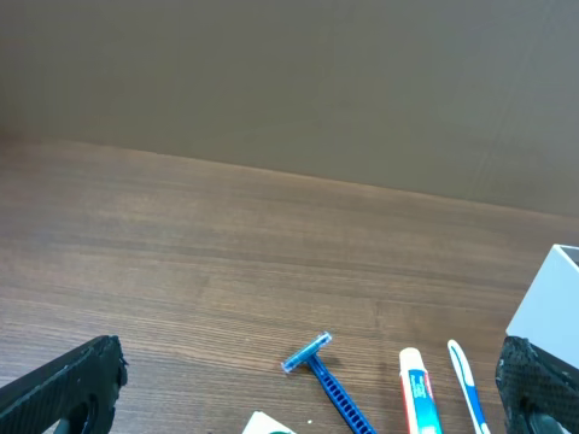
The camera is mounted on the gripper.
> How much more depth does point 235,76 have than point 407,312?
19.3 cm
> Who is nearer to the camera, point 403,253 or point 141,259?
point 141,259
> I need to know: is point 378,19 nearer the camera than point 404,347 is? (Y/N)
N
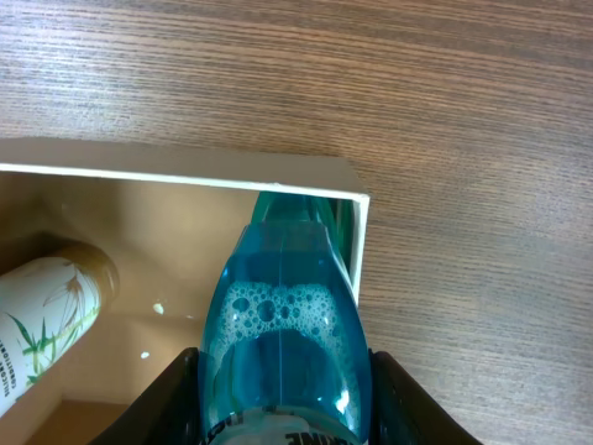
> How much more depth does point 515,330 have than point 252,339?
17.8 cm
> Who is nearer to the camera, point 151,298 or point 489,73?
point 489,73
